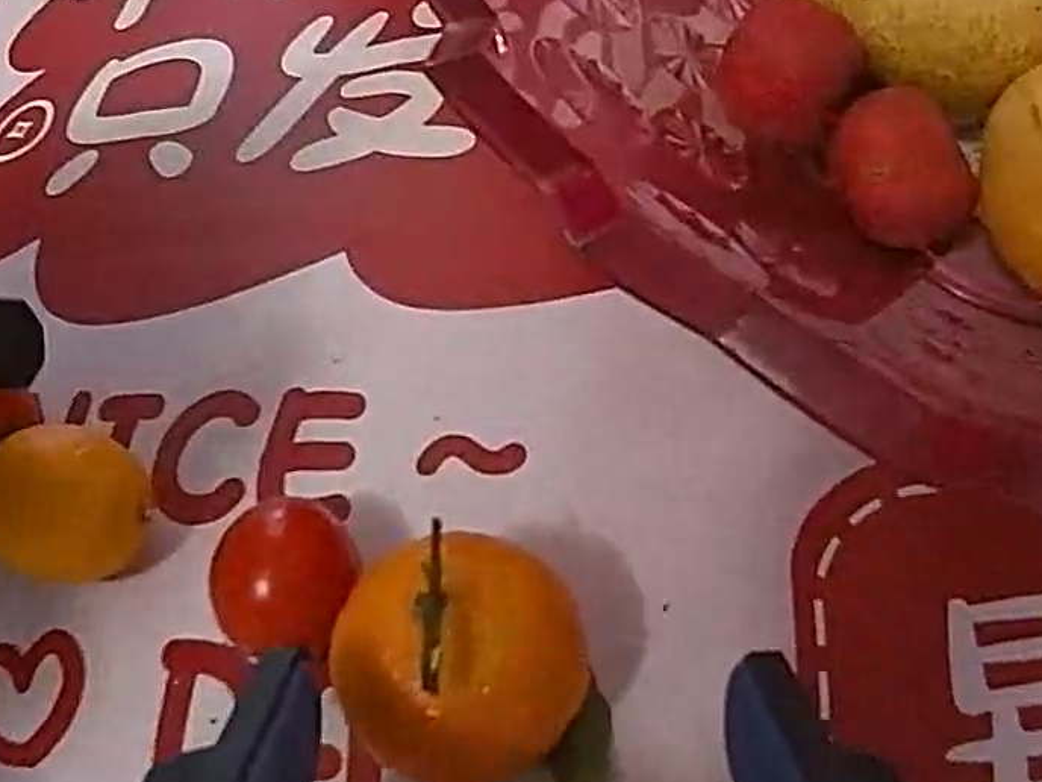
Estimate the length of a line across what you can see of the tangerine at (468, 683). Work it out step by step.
True size ~ 3.8 cm
Edges: (408, 542), (510, 779)
Apparent size = sqrt((510 - 408)**2 + (779 - 542)**2) = 258 px
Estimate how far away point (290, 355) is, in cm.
19.7
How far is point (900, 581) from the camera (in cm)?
15.5
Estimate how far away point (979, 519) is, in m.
0.159
